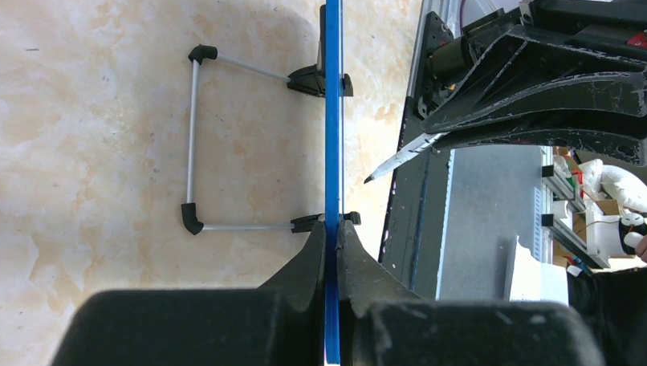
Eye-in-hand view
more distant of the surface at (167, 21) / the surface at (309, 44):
The surface at (309, 44).
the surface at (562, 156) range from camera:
93.4 cm.
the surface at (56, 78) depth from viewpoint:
23.4 cm.
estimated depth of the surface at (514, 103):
19.2 cm.
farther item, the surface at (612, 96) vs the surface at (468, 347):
The surface at (612, 96).
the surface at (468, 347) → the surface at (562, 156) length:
111.6 cm.
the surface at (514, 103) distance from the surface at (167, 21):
26.9 cm.
